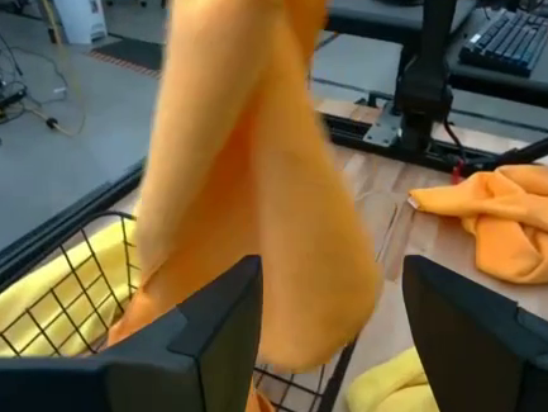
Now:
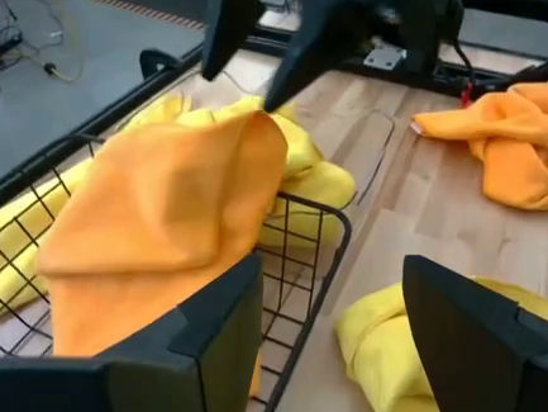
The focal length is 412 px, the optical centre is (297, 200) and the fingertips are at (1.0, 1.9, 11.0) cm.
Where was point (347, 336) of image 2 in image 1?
[358, 407]
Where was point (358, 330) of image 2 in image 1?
[369, 400]
